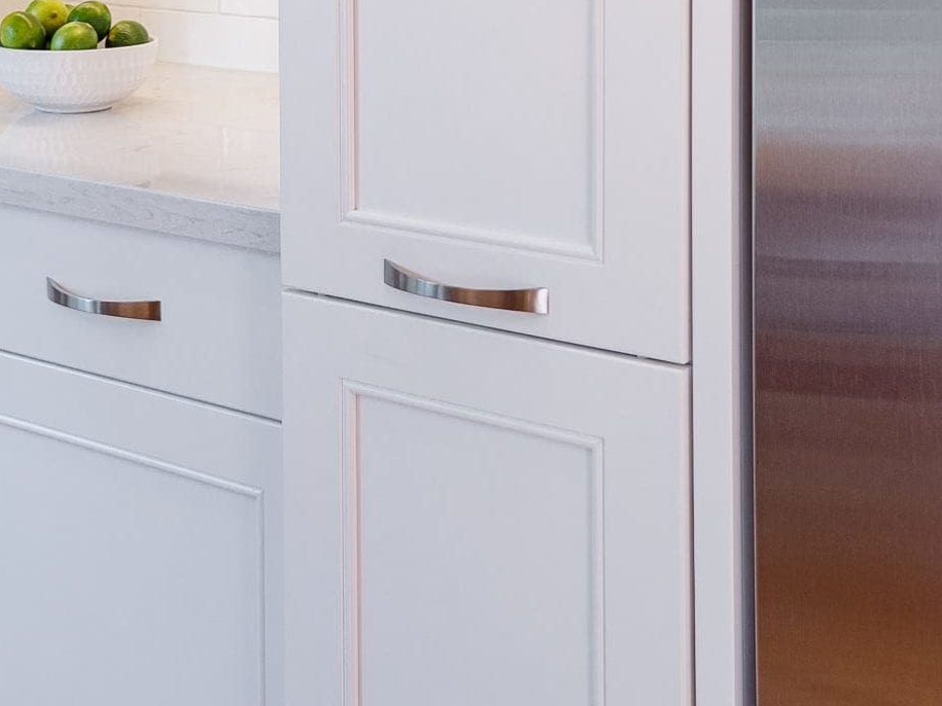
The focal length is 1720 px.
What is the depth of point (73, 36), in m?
2.203
